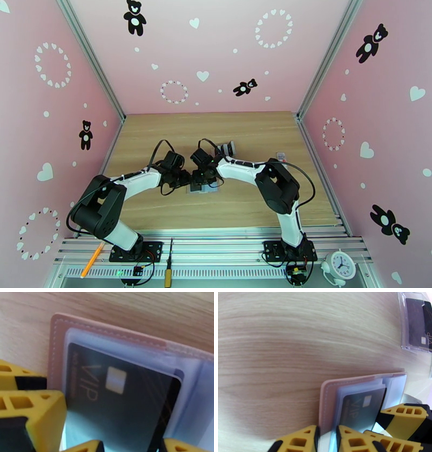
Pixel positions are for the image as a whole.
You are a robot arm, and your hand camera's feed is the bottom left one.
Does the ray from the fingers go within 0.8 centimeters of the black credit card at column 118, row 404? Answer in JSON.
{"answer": false}
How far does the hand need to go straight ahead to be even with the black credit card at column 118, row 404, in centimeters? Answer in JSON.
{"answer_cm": 1.3}
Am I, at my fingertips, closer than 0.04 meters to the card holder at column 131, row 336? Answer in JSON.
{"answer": false}
